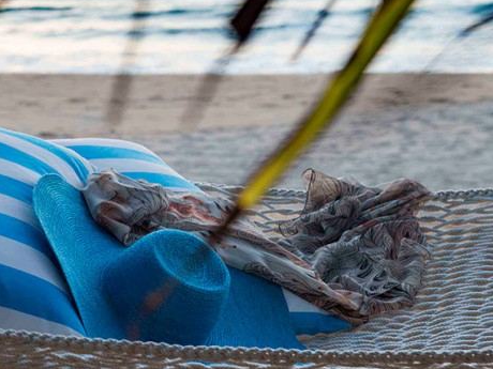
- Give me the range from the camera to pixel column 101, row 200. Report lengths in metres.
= 2.38
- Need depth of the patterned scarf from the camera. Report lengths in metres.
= 2.61
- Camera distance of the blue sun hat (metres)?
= 2.10
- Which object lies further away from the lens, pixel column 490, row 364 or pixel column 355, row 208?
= pixel column 355, row 208
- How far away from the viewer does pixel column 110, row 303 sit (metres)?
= 2.18
